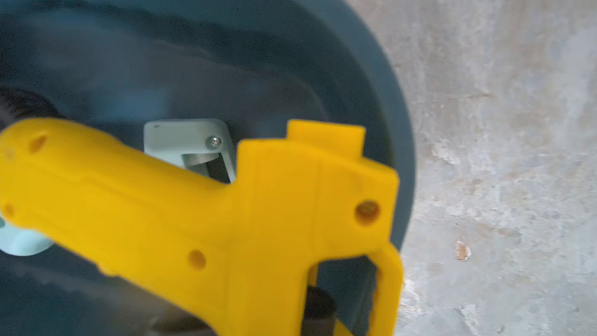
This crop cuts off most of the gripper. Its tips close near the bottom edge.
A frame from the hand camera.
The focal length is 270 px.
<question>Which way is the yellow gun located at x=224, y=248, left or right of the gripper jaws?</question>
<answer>For the yellow gun located at x=224, y=248, it's left.</answer>
